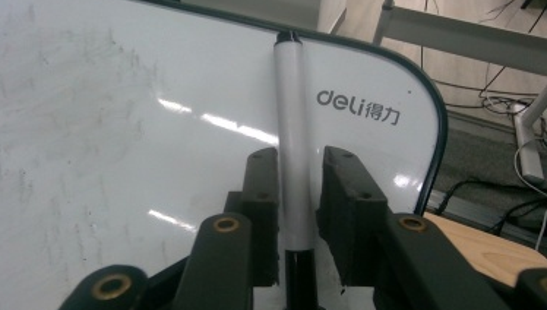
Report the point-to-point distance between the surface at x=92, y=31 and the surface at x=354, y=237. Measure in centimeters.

Close to 14.0 cm.

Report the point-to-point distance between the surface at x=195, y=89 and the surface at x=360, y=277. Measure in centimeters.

Close to 9.1 cm.

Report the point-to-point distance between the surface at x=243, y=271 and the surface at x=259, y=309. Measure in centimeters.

Close to 4.6 cm.

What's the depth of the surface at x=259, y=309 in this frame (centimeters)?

I'd say 9.4 cm.

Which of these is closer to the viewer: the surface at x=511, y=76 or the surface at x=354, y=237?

Closer: the surface at x=354, y=237

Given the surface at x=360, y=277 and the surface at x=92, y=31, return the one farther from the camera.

The surface at x=92, y=31 is farther.

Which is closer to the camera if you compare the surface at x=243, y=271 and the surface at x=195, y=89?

The nearer one is the surface at x=243, y=271.

